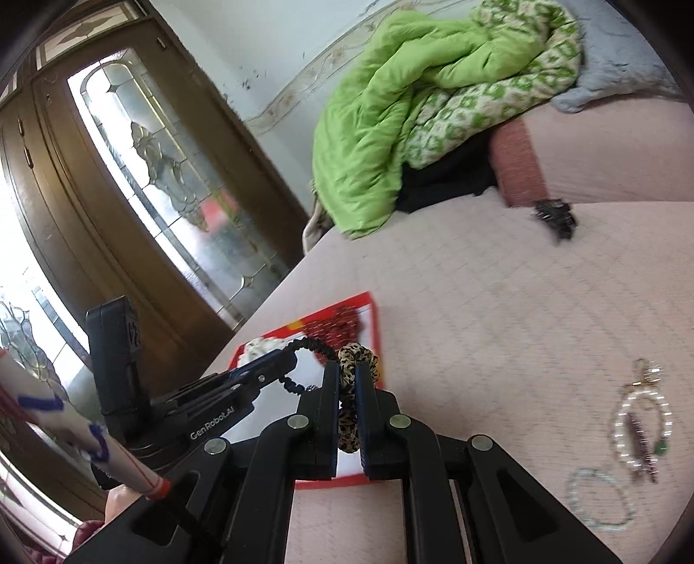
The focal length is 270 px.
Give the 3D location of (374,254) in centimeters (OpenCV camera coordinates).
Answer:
(6.5, -9.1, 53.2)

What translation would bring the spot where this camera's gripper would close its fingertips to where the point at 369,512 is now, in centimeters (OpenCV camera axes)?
(2.1, 14.0, 4.0)

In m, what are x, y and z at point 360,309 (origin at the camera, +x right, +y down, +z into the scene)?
(0.027, 0.014, 0.401)

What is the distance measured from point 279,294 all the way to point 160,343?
511 mm

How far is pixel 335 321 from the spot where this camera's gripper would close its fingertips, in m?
0.238

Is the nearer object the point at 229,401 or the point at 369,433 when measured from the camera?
the point at 369,433

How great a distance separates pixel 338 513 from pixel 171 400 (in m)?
0.171

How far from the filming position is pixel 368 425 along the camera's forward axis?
7.8cm

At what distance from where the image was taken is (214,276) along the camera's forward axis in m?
0.916

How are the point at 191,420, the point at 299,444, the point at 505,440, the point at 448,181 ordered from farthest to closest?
1. the point at 448,181
2. the point at 505,440
3. the point at 191,420
4. the point at 299,444

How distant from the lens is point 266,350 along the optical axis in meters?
0.394

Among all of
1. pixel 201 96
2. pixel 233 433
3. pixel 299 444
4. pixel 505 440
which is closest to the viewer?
pixel 299 444

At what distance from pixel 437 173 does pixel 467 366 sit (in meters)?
0.452

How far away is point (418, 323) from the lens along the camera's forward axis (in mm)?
324

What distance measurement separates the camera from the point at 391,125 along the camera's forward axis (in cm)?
50.9

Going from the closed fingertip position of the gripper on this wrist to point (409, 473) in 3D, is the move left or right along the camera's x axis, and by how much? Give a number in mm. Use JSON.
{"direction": "right", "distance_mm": 16}

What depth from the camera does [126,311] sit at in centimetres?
12.3

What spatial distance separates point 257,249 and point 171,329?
0.465m

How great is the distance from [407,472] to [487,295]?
11.25 inches

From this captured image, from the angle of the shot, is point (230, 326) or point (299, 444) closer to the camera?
point (299, 444)

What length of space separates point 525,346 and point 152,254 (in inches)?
39.64

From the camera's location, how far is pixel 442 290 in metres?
0.348

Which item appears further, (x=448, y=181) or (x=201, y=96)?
(x=201, y=96)

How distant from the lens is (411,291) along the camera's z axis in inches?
15.03

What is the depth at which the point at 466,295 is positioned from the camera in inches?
12.41

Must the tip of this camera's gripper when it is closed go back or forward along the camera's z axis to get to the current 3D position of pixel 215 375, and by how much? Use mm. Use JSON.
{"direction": "forward", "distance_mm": 84}

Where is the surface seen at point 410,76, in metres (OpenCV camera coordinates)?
(0.145, -0.476, 0.408)
